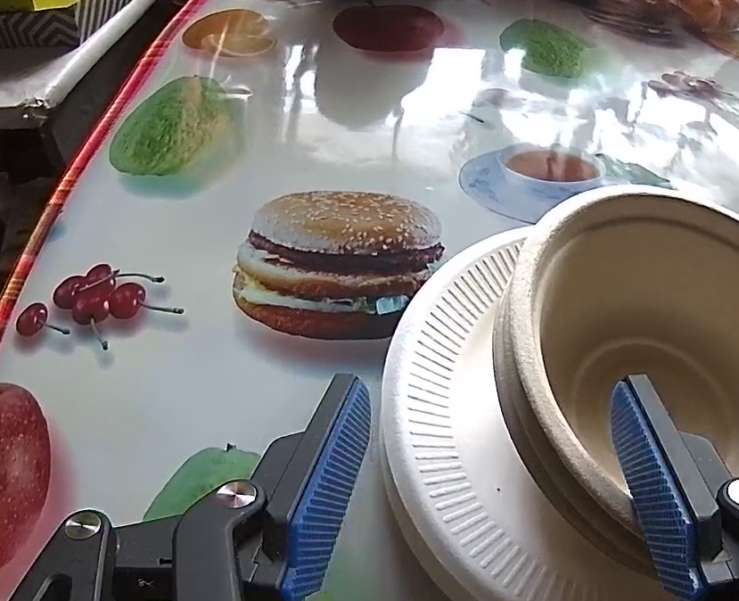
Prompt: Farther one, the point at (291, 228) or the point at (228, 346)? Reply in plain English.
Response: The point at (291, 228) is the farther one.

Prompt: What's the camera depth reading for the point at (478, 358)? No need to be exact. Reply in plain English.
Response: Somewhere near 19 centimeters.

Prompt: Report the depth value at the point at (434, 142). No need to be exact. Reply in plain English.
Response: Approximately 29 centimeters.

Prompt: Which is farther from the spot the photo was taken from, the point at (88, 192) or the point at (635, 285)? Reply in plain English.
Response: It's the point at (88, 192).

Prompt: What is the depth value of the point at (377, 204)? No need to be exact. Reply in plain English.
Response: Close to 26 centimeters.

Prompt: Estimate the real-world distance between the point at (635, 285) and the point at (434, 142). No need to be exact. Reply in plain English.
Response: That's roughly 16 centimeters.

